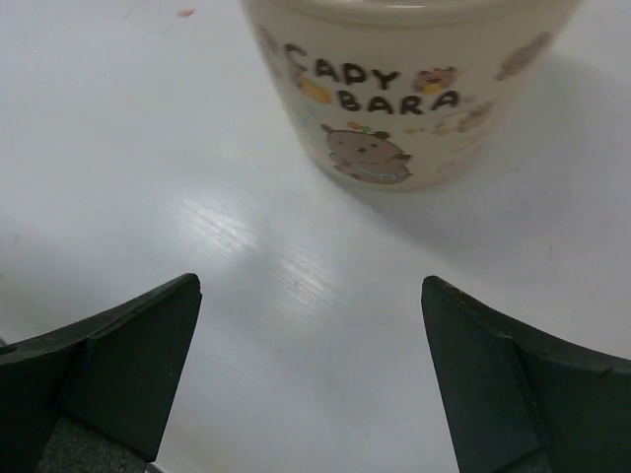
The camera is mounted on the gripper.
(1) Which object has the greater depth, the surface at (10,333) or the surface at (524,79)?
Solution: The more distant is the surface at (10,333).
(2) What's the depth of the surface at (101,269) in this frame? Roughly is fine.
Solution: Looks like 39 centimetres.
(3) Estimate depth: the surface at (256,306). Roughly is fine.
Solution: The depth is 36 centimetres.
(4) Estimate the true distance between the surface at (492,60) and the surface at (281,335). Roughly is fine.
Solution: Looks like 27 centimetres.
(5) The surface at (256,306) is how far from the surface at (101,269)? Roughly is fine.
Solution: Around 17 centimetres, point to point.
